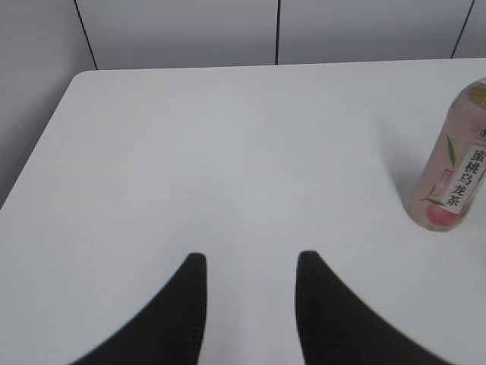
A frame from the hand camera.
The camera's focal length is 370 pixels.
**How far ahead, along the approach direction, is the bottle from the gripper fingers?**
264 millimetres

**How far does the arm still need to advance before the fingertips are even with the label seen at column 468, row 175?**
256 millimetres

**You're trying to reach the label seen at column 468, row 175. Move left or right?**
Right

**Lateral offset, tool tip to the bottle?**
Right 211 millimetres

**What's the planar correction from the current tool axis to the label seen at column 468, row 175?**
Right 223 millimetres and down 66 millimetres

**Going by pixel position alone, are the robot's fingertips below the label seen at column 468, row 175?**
Yes

